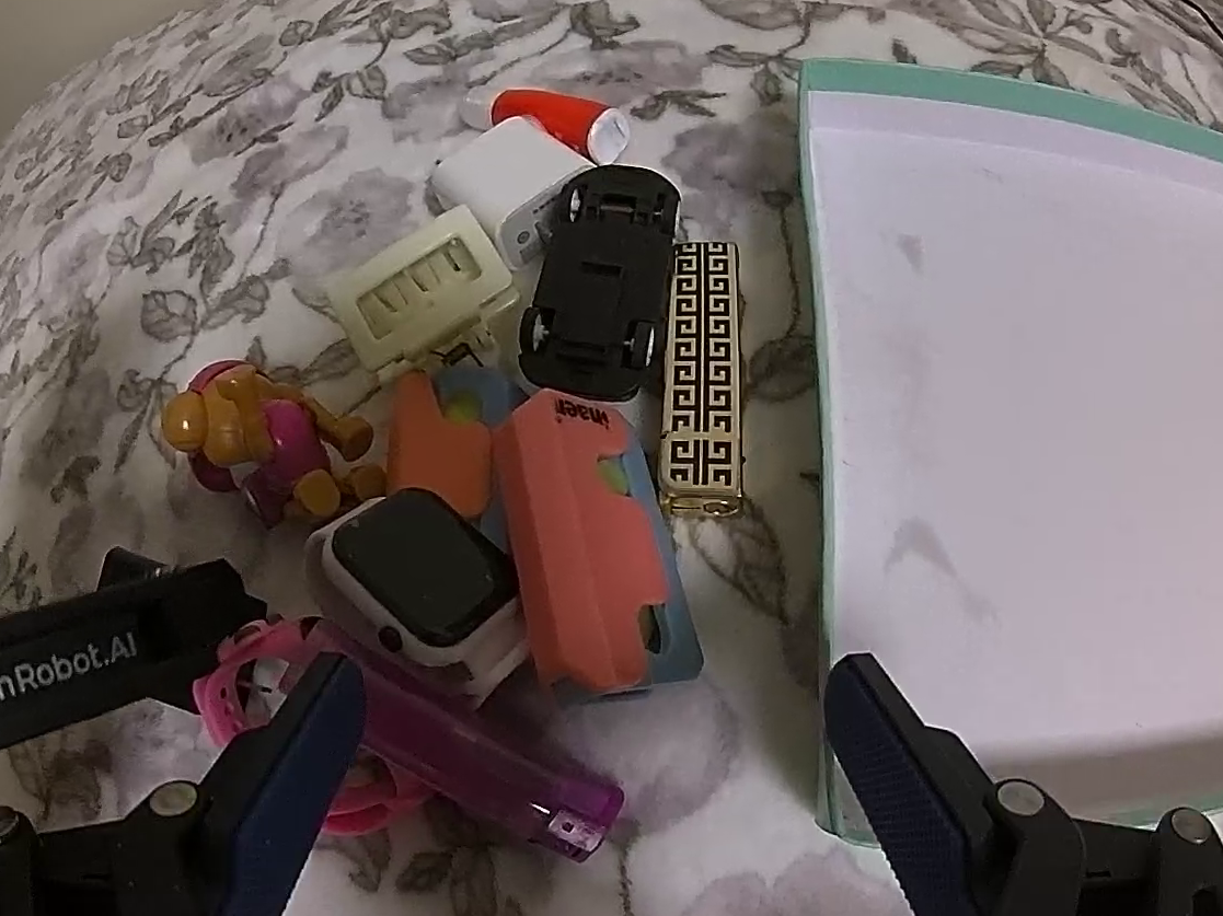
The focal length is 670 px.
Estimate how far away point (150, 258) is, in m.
0.271
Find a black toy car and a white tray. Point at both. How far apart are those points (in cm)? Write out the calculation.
Black toy car: pixel (589, 329), depth ≈ 16.8 cm
White tray: pixel (1149, 497), depth ≈ 14.1 cm
Difference in the image plane ≈ 16.3 cm
Depth difference = 16.8 − 14.1 = 2.7 cm
Total distance = √(difference in the image plane² + depth difference²) = √(16.3² + 2.7²) = 16.5 cm
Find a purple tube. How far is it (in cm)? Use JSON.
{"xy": [534, 793], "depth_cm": 13.1}
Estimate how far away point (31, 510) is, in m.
0.226
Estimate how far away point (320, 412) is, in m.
0.175
